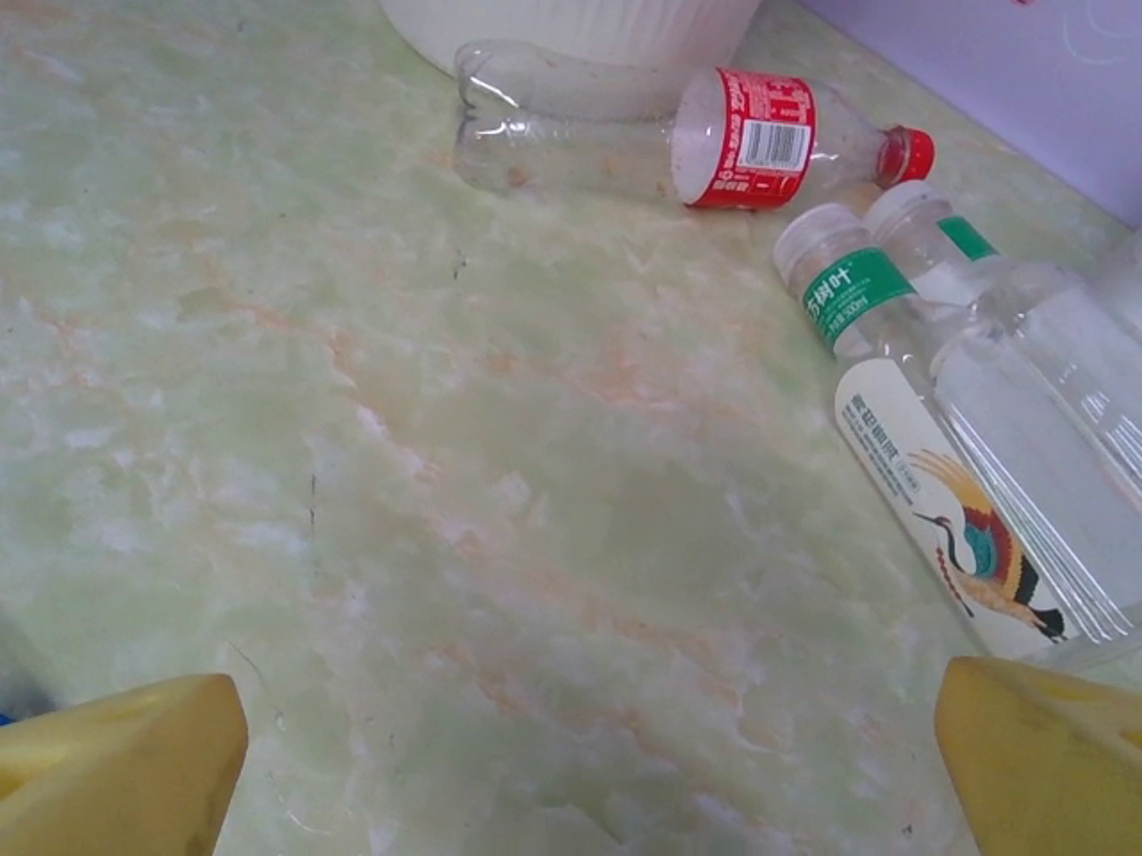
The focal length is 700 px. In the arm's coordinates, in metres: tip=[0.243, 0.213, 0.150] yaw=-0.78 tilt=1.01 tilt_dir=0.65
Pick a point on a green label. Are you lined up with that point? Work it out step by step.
Green label: pixel (862, 280)
Where the gripper would land if lowered vertically: (490, 794)
Offset right in the picture ~ 0.140 m
Offset up in the picture ~ 0.185 m
Picture right, in the arm's axes = (cos(yaw), sin(yaw)) = (cos(-0.78), sin(-0.78)) = (0.711, -0.703)
Picture up, in the arm's axes = (-sin(yaw), cos(yaw)) = (0.703, 0.711)
Move = offset right * picture right + offset up * picture up = 0.140 * (0.711, -0.703) + 0.185 * (0.703, 0.711) = (0.230, 0.033) m
Goal = tip + move = (0.243, 0.213) + (0.230, 0.033) = (0.473, 0.246) m
Distance to move = sqrt(0.230**2 + 0.033**2) = 0.232 m
Lined up (within 0.02 m)? 0.232 >= 0.02, so no
